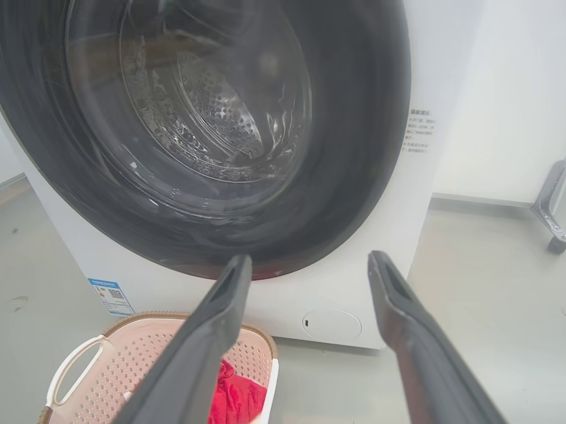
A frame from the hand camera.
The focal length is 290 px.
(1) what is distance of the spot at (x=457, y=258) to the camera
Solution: 71 cm.
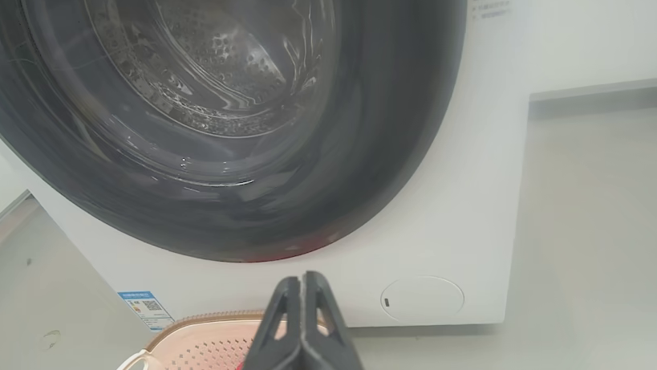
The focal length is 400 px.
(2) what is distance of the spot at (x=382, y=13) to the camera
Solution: 30 cm.
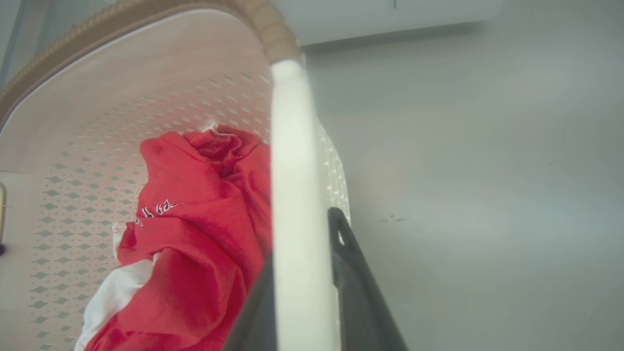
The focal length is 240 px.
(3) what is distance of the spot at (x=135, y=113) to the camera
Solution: 19 cm.
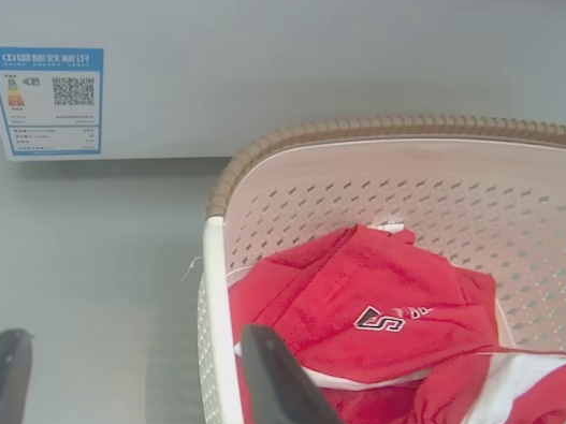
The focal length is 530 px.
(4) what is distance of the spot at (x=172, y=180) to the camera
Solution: 45 cm.
